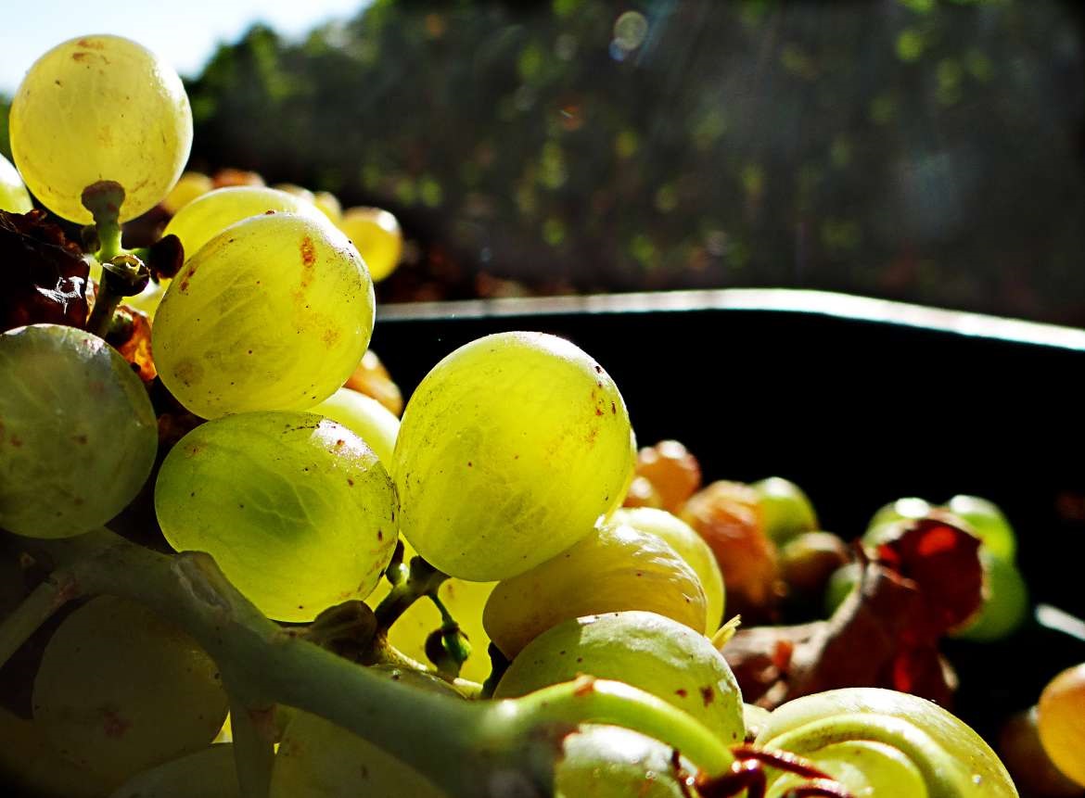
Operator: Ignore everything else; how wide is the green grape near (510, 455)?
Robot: Around 0.017 metres.
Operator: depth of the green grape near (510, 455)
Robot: Around 0.104 metres.
